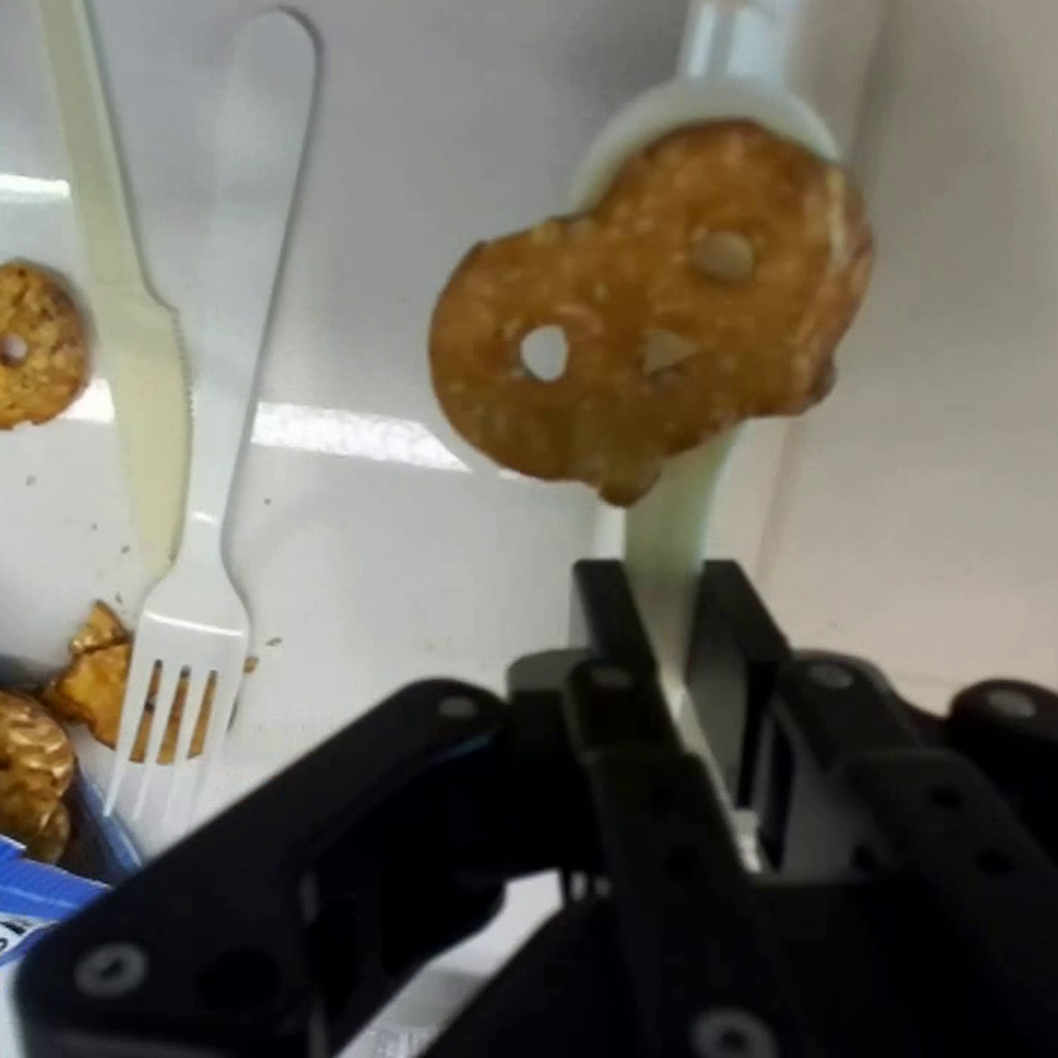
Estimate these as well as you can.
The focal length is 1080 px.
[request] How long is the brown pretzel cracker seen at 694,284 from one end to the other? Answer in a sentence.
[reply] Measured along its longest side, the brown pretzel cracker seen at 694,284 is about 6.1cm.
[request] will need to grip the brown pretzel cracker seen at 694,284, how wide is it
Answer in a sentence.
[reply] A grasp on the brown pretzel cracker seen at 694,284 requires a jaw opening of about 3.5cm.
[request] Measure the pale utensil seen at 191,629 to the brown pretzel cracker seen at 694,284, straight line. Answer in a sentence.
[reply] The distance of the pale utensil seen at 191,629 from the brown pretzel cracker seen at 694,284 is about 16.0cm.
